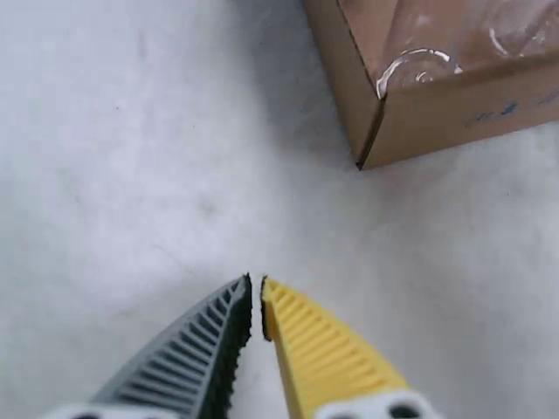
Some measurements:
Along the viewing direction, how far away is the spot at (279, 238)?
About 17.3 cm
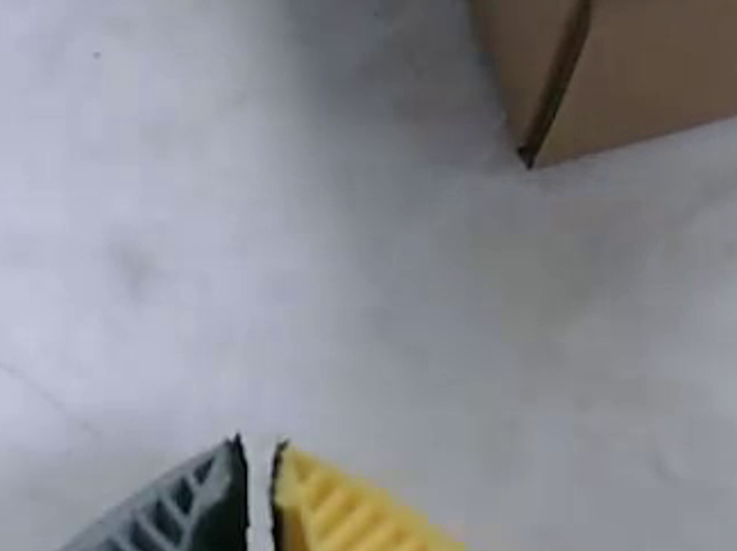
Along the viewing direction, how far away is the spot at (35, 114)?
About 18.2 cm
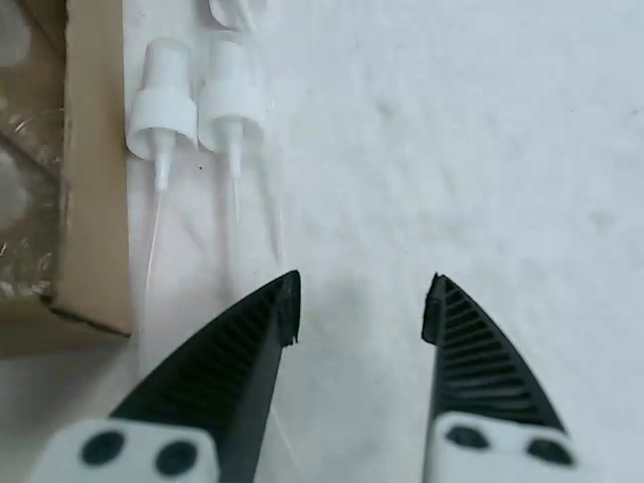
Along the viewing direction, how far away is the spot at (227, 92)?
About 20.6 cm
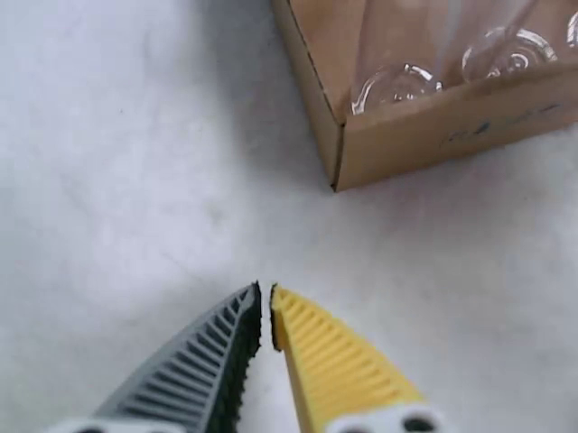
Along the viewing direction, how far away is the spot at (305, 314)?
About 11.7 cm
